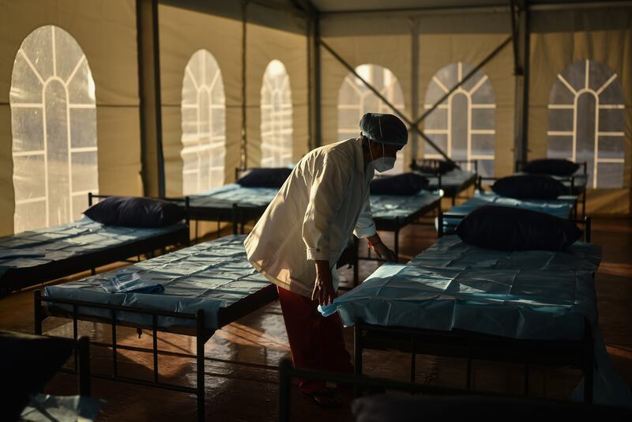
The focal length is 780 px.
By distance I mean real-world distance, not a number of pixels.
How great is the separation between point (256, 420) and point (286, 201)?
0.89 metres

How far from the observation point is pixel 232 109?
783 cm

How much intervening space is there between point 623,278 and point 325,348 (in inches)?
129

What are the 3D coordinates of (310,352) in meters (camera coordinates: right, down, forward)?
(-0.02, 0.59, 3.22)

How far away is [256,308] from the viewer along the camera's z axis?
3352 millimetres

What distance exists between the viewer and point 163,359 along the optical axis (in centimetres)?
384

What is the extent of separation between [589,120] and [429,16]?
2162mm

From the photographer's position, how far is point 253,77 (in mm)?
8234

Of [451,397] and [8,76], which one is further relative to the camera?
[8,76]

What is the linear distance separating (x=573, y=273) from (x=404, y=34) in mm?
6141

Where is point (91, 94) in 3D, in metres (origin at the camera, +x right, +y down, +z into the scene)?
(-1.69, -0.88, 5.87)

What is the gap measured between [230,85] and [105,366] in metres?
4.49

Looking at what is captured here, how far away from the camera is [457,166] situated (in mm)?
8570

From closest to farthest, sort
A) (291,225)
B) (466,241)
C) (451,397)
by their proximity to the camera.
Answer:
(451,397), (291,225), (466,241)

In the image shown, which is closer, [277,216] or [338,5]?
[277,216]

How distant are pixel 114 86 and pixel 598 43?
17.5ft

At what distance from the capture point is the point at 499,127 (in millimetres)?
8922

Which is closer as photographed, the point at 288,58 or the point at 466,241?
the point at 466,241

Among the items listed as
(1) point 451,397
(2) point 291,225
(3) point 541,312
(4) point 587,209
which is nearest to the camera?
(1) point 451,397

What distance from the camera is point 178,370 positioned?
3.68 m

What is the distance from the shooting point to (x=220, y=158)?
773cm

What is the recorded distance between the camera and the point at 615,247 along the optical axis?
6945mm

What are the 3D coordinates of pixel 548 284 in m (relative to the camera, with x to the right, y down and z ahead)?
(0.96, 0.30, 3.21)
